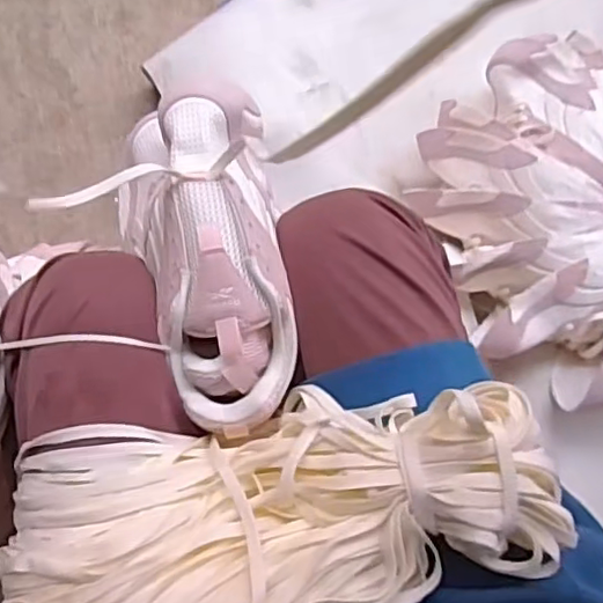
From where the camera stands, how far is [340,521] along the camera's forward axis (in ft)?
1.339

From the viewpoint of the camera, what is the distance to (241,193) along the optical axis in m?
0.466

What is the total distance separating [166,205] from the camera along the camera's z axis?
1.529 feet

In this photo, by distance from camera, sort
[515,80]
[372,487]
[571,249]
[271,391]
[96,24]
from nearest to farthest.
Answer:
[372,487]
[271,391]
[571,249]
[515,80]
[96,24]

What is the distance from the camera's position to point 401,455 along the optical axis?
411 millimetres

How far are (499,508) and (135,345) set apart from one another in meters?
0.236

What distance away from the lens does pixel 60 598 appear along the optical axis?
380 mm

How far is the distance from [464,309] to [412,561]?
19.62 inches

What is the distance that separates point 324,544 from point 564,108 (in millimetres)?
645

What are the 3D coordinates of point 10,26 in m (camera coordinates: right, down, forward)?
(-0.466, -0.443, 1.017)

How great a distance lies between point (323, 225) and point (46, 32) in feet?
2.513

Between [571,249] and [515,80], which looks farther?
[515,80]

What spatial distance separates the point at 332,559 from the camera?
39.6cm

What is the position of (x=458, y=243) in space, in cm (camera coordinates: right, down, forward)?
(18.7, -7.3, 88.3)

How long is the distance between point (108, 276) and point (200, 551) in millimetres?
192

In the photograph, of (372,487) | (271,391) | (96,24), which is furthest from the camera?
(96,24)

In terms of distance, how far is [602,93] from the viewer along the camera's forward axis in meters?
0.860

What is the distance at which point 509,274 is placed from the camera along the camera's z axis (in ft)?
2.731

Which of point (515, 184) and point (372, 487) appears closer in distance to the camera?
point (372, 487)

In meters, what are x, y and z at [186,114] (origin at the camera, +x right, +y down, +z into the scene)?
(-0.082, -0.133, 0.469)

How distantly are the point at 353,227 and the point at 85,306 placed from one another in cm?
19.5

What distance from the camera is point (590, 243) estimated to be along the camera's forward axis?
0.796 meters

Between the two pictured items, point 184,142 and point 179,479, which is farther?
point 184,142
